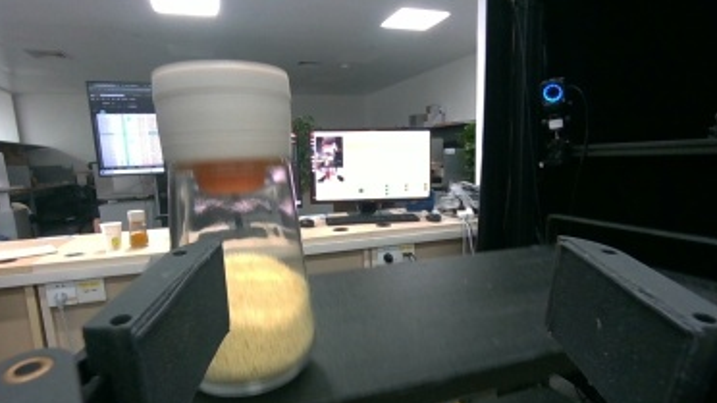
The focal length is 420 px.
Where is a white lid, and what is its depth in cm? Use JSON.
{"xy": [222, 112], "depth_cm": 15.6}
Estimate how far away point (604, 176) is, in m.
1.142
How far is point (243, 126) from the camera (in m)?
0.159
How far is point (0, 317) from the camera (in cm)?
119.8
